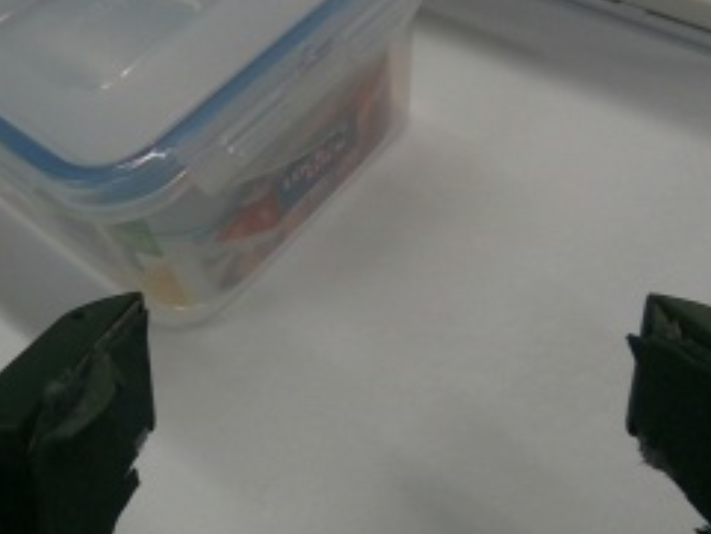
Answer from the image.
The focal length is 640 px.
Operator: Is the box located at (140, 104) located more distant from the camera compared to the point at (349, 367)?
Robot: Nope
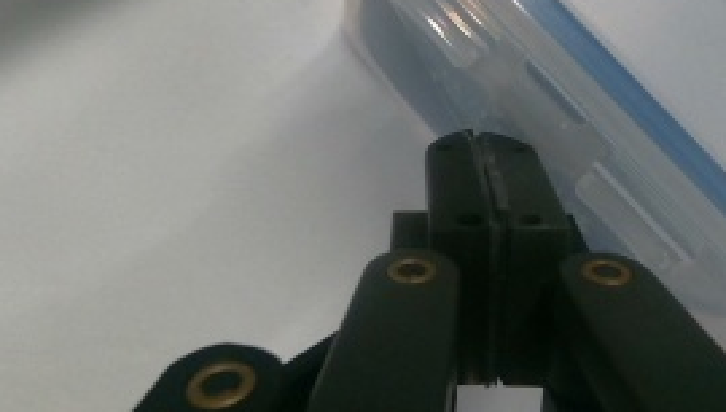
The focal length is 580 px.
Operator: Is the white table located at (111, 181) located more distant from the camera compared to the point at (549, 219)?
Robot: Yep
